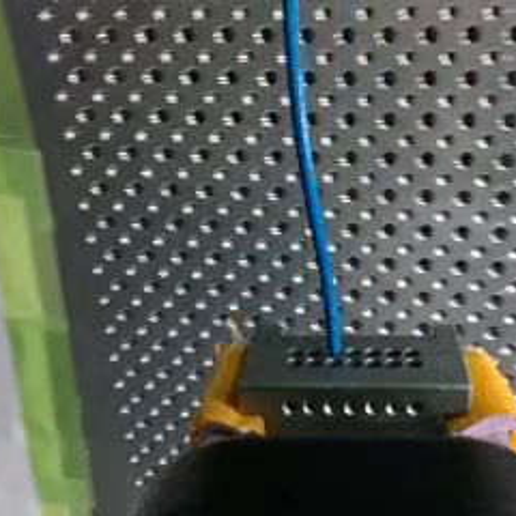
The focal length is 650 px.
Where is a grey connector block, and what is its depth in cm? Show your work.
Pixel: (381, 392)
Edge pixels: (239, 380), (467, 380)
Apparent size = 467 − 239 = 228 px
True size ≈ 4.1 cm
Depth = focal length × true size ÷ apparent size = 650 × 4.1 ÷ 228 = 11.7 cm
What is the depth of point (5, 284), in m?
0.396
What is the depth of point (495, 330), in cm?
37.6
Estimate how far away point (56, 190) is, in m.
0.365
